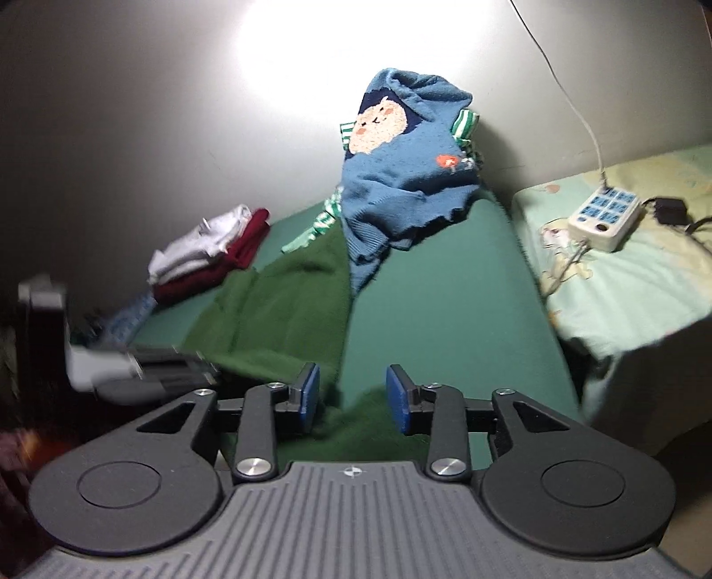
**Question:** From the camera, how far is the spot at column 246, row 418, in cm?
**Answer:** 7.5 centimeters.

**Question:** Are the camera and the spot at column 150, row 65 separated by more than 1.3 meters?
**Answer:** Nope.

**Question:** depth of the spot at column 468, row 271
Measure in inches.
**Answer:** 13.4 inches.

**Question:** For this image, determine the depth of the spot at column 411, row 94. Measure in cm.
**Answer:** 50.7 centimeters.

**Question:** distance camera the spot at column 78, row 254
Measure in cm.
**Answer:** 90.3 centimeters.

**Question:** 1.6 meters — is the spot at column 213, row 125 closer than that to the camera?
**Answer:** Yep.

